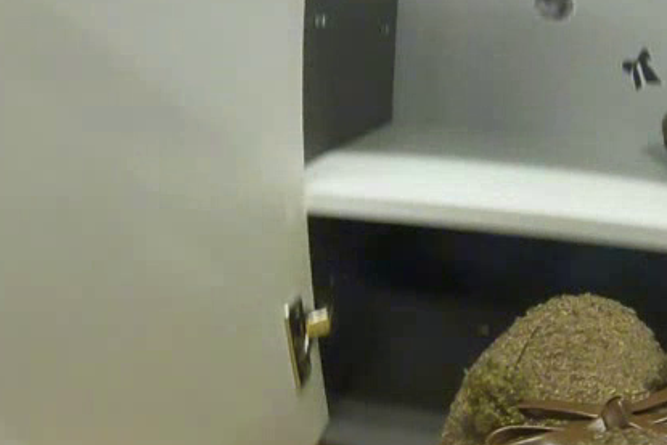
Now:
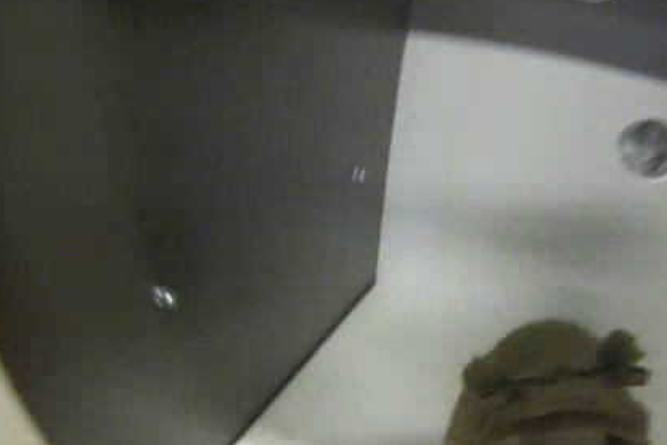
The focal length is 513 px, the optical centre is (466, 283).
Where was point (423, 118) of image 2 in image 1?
[415, 4]
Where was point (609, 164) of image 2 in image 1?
[532, 16]
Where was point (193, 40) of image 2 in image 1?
out of view
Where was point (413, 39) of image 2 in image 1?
out of view
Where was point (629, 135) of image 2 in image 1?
out of view
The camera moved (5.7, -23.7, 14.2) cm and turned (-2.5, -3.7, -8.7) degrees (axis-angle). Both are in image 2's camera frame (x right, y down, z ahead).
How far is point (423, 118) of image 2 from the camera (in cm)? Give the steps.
Match in image 1: (415, 4)
Lens distortion: too large to triangulate
Estimated depth ≈ 31.6 cm
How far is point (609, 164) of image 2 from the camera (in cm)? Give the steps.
Match in image 1: (532, 16)
Lens distortion: too large to triangulate
Estimated depth ≈ 30.9 cm
